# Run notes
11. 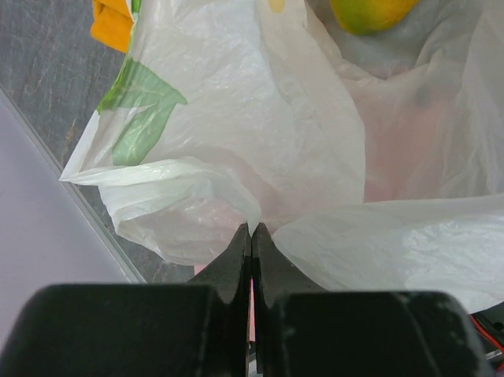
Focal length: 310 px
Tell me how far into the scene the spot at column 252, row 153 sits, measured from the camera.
183 millimetres
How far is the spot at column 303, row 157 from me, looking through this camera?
179 millimetres
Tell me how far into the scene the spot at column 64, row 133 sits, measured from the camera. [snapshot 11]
396 millimetres
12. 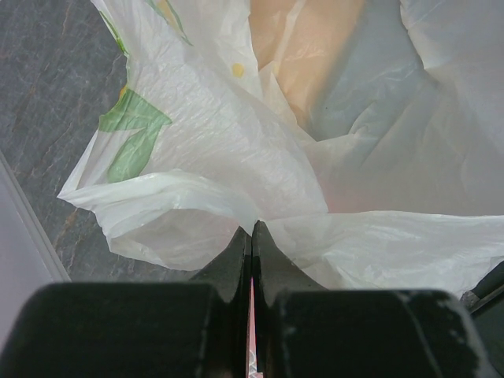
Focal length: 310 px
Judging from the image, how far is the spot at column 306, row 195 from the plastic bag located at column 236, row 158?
46 millimetres
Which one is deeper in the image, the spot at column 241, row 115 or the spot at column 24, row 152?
The spot at column 24, row 152
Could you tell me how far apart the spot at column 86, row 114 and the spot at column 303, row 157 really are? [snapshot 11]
314 millimetres
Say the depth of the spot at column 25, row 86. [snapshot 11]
413 millimetres
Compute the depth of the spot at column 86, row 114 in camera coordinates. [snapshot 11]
374 millimetres
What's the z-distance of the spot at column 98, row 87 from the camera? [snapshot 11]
358 millimetres
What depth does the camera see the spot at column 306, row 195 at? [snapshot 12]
179 millimetres
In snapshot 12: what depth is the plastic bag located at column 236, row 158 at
173 millimetres
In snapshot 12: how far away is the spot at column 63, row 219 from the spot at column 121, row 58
230 millimetres
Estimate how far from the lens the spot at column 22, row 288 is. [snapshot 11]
361 millimetres
